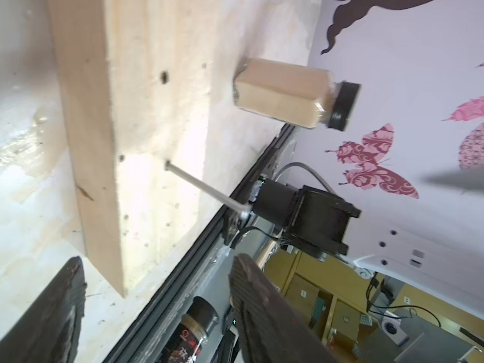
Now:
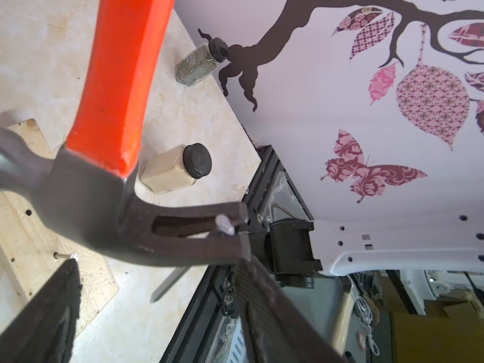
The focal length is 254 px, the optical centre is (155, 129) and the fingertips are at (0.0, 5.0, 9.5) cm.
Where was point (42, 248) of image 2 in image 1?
[158, 149]
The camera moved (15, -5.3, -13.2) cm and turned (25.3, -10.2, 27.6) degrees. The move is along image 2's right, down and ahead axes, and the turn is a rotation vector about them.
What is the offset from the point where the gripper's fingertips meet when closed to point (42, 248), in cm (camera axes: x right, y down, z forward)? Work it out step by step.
Match in image 1: (158, 149)
Lens distortion: small
With the camera's turn undone = (158, 149) rotated by (-25.3, 10.2, -27.6) degrees = (247, 255)
Shift in x = 247 - 42 = 205 px
Pixels from centre = 247 - 155 = 92 px
Depth = (focal length * move right - pixels from centre * move ahead) / shift = (254 * 15 - 92 * (-13.2)) / 205 = (3810 - (-1214.4)) / 205 = 5024.4 / 205 = 24.5 cm
Right of the camera ≈ -11.0 cm
Down from the camera ≈ 10.8 cm
Offset = (right, down, depth) - fingertips = (-11.0, 10.8, 24.5) - (0.0, 5.0, 9.5) = (-11.0, 5.8, 15.0) cm
Would the fingertips close on that exact spot? no
